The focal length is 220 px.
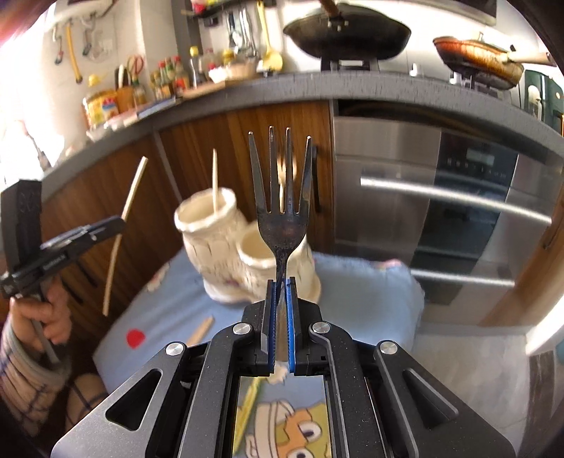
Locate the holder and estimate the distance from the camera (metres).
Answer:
(215, 243), 0.243 metres

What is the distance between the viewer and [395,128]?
1.010 ft

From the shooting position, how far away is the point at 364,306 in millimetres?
280

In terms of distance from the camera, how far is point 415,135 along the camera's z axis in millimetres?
300

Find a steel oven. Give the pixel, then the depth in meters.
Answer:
(458, 211), 0.341 meters

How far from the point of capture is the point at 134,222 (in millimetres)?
490

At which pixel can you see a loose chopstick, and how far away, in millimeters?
(201, 331), 281 millimeters

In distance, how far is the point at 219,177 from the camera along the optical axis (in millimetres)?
525

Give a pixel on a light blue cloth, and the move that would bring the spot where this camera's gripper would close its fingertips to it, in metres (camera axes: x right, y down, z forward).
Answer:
(370, 292), offset (0.129, 0.052, 0.165)

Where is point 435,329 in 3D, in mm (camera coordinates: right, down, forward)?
(565, 356, 595)

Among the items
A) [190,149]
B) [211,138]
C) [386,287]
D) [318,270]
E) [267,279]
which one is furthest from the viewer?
[190,149]

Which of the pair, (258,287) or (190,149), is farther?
(190,149)

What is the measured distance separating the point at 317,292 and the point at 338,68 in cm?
58.3

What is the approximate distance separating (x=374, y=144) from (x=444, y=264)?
1.128ft

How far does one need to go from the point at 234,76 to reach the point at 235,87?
23.7 centimetres

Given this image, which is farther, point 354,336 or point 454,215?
point 454,215

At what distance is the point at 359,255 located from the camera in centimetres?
51.7

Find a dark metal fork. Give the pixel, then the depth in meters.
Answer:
(283, 229), 0.136 meters

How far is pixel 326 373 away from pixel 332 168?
1.293 feet

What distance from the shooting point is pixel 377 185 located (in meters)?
0.345

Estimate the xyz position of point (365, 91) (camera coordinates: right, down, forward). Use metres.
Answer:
(0.129, -0.219, 0.266)

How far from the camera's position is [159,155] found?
52.7 centimetres
